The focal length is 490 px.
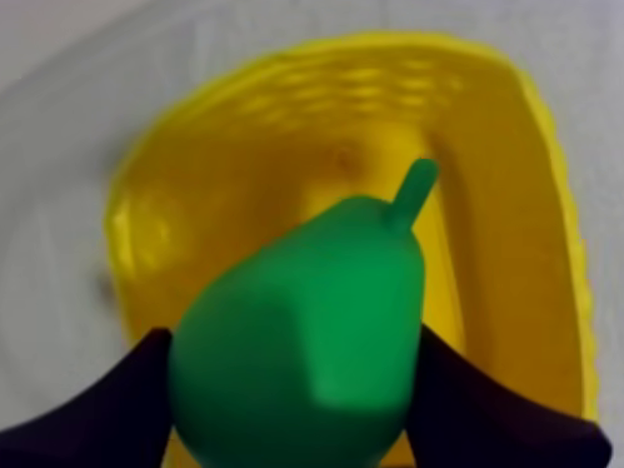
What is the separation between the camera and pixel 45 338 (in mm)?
362

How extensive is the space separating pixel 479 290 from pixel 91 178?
289mm

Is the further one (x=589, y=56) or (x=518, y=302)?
(x=589, y=56)

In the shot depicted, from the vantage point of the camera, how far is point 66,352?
1.172ft

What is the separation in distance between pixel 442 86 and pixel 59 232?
30.9 cm

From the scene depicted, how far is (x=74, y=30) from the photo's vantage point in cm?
33.0

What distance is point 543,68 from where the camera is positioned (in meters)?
0.276

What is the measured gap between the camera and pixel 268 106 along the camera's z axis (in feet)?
0.754

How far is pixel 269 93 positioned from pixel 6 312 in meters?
0.332

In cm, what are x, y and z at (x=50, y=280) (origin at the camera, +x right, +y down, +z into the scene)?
(-21.7, 3.9, 35.9)

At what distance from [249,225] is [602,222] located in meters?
0.227

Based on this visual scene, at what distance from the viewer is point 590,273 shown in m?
0.270

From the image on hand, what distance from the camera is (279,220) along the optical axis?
0.996 feet

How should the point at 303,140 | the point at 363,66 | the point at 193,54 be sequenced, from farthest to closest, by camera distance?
the point at 193,54, the point at 303,140, the point at 363,66

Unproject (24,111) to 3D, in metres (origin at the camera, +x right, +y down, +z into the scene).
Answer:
(-0.252, -0.109, 0.362)

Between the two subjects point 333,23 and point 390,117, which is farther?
point 333,23

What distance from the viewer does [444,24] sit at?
0.290 metres
